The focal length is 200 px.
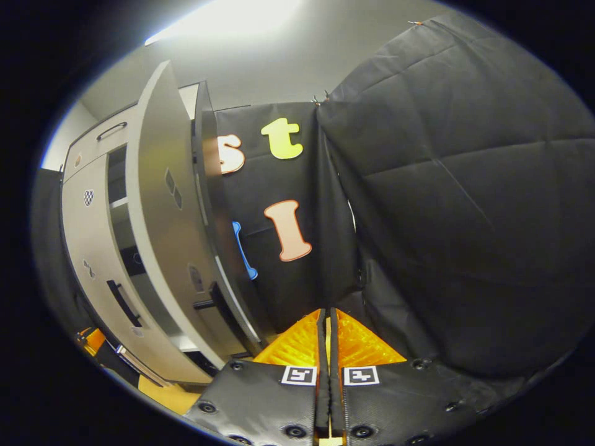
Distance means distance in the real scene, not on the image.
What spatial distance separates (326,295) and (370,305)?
0.251 m

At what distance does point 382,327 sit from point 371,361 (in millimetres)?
1072

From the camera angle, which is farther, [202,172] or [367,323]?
[367,323]

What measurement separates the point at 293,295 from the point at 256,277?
21.5 centimetres

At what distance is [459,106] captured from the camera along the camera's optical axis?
0.270m

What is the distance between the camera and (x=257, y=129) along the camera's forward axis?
0.892 m

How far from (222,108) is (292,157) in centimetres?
52.2

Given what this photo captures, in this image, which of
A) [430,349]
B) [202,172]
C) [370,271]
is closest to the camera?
[202,172]

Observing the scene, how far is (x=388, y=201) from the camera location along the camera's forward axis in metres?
0.661

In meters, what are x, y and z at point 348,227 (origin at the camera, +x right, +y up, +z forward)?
(0.253, -0.023, 0.977)

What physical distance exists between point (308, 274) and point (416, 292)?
1.691ft

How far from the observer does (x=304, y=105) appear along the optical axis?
96.5 cm

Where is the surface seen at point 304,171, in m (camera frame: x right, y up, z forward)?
(0.030, 0.290, 0.957)

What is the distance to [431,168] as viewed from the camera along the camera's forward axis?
1.425 feet

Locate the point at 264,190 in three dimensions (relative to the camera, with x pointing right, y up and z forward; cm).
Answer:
(-15.2, 16.8, 89.6)

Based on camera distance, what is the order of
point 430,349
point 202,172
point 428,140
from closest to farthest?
point 202,172, point 428,140, point 430,349

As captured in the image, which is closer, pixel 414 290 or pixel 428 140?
pixel 428 140

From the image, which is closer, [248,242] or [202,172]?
[202,172]

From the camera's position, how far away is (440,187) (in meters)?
0.423

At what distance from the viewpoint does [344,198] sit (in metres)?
0.973

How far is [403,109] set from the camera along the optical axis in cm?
44.7

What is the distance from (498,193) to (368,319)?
0.994m

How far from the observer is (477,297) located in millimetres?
354
